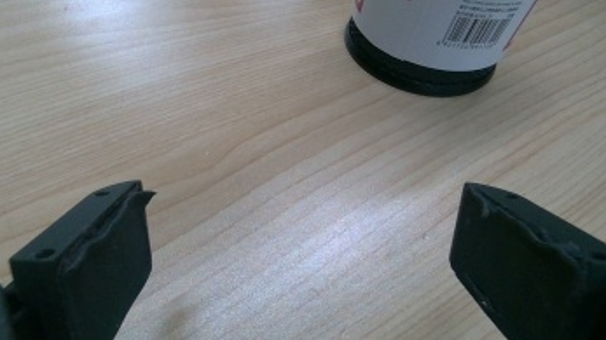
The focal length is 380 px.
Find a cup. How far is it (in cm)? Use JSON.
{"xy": [432, 42], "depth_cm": 17.0}
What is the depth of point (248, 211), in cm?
14.7
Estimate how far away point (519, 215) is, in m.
0.079
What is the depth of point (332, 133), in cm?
17.2
